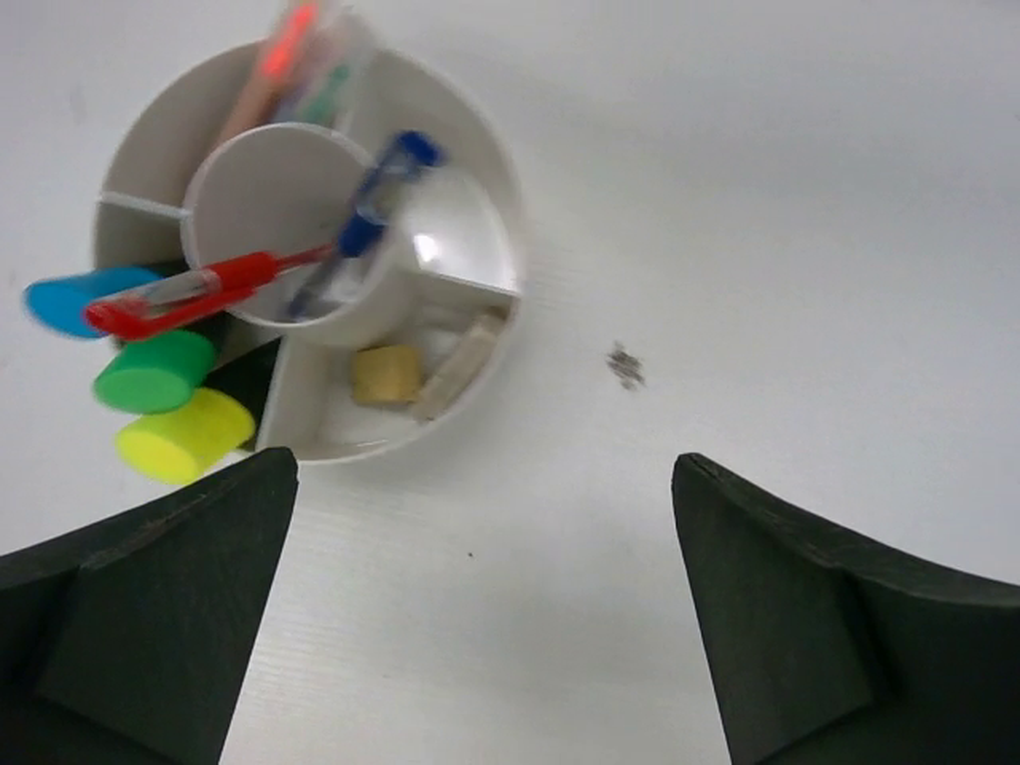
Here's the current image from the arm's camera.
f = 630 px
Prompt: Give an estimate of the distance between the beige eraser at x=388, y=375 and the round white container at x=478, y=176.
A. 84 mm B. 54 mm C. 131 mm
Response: A

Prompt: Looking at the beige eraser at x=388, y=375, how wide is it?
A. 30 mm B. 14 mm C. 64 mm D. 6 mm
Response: A

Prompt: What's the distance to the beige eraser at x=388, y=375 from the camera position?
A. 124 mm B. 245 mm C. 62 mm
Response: B

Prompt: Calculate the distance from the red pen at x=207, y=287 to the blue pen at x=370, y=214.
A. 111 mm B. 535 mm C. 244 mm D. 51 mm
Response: D

